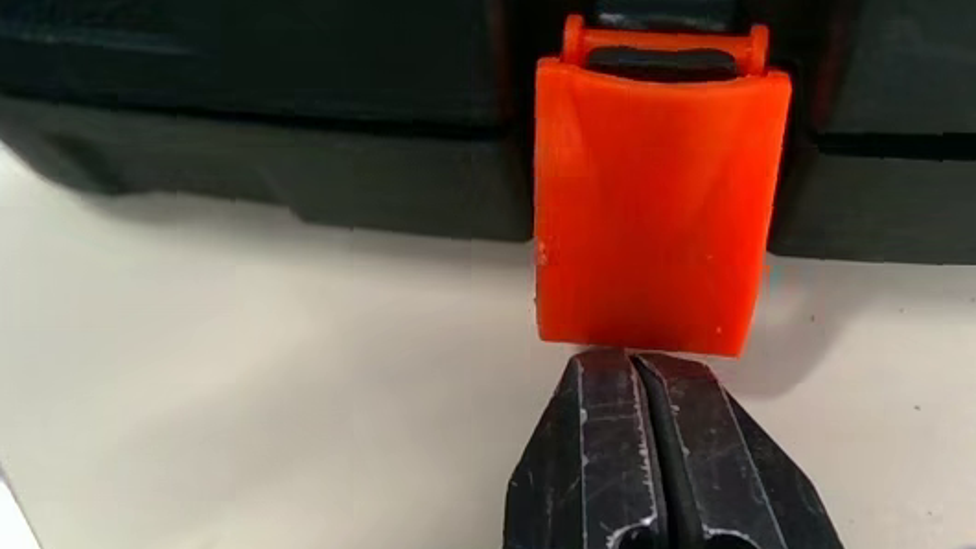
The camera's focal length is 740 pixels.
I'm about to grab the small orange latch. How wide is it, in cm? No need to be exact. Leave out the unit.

3

